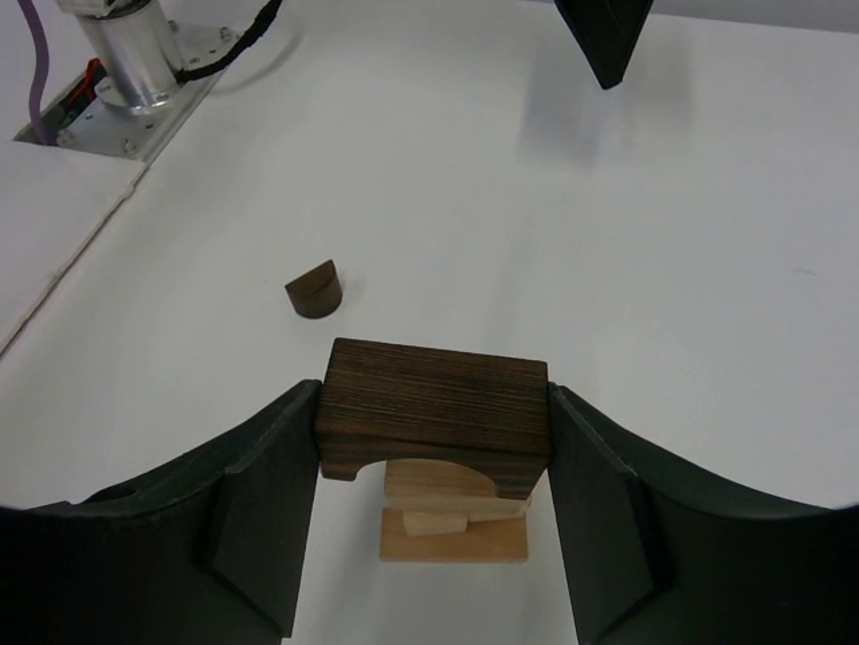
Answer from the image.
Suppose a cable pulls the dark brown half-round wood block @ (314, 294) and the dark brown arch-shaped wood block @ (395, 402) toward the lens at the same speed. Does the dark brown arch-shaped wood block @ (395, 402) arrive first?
yes

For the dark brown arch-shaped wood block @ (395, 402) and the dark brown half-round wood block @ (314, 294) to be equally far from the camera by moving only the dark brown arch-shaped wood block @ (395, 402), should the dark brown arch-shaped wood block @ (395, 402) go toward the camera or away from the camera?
away from the camera

